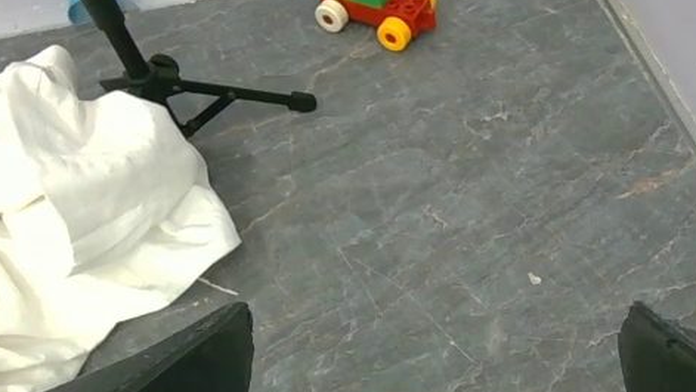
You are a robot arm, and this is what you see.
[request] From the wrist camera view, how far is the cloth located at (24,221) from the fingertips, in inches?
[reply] 14.2
